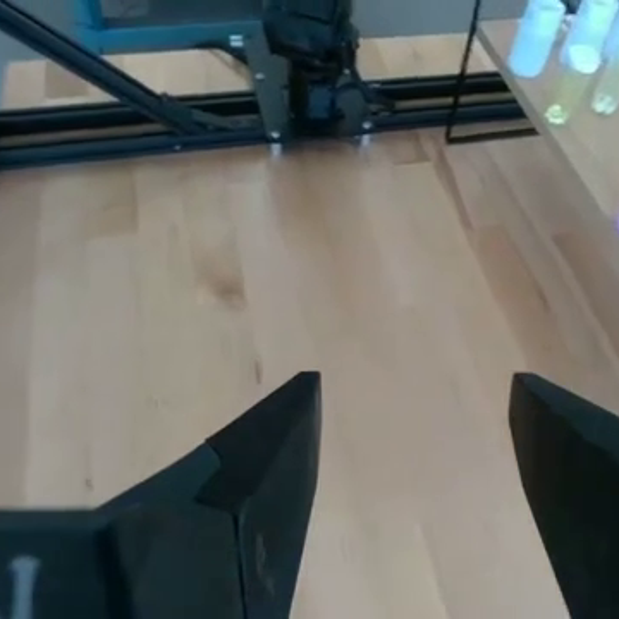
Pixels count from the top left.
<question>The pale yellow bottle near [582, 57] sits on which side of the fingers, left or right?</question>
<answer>right</answer>
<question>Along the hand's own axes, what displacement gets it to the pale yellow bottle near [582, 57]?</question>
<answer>right: 17.0 centimetres, up: 8.6 centimetres, forward: 40.3 centimetres</answer>
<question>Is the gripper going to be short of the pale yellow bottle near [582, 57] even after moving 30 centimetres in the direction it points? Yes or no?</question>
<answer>yes</answer>
